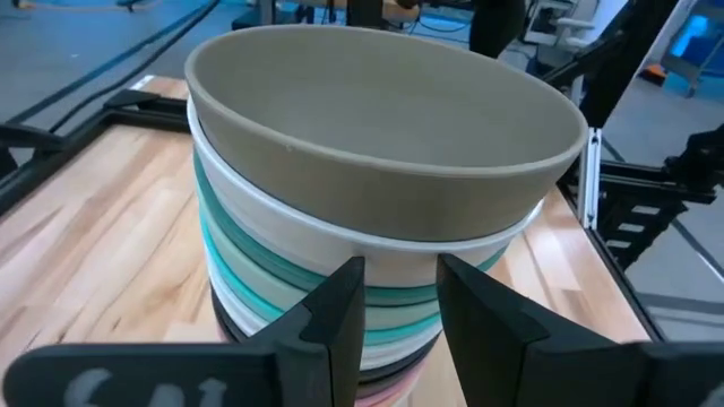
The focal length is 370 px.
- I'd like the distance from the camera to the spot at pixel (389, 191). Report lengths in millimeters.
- It's 98 mm away.
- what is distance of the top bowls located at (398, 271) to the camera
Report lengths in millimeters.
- 120 mm.
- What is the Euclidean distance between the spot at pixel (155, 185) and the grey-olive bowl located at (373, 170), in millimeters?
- They're about 471 mm apart.
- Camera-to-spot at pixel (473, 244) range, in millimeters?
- Somewhere near 117 mm.
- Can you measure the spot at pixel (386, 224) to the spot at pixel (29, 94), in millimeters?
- They're about 3035 mm apart.
